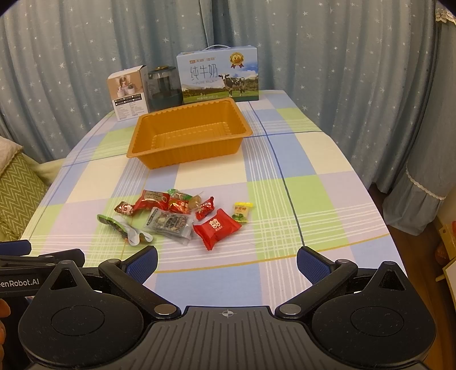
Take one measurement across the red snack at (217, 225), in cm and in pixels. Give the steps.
Actual size ≈ 5.5 cm
Opposite edges: (201, 238), (229, 216)
Apparent size = √((229 - 201)² + (238 - 216)²) = 36 px
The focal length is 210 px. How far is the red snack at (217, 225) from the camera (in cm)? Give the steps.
Distance = focal length · actual size / apparent size = 210 · 5.5 / 36 = 32.1 cm
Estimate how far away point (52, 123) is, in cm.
88.4
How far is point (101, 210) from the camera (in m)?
0.388
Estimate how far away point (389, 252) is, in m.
0.264
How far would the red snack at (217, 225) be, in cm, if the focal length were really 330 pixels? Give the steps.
Distance = focal length · actual size / apparent size = 330 · 5.5 / 36 = 50.4 cm
